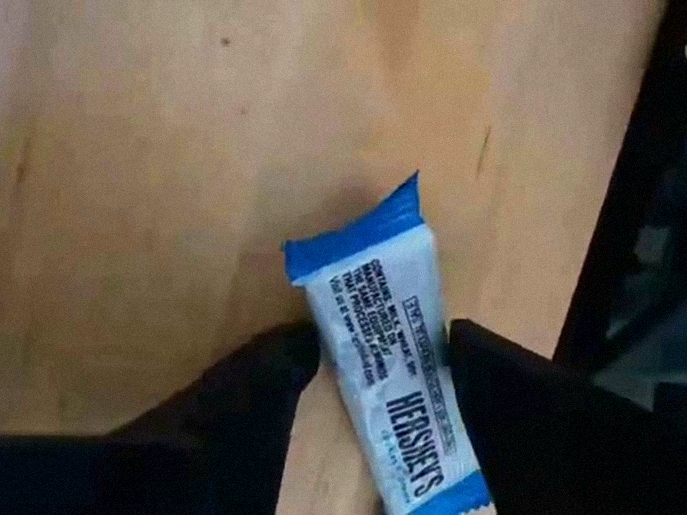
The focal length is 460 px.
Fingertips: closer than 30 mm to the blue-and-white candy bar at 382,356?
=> yes
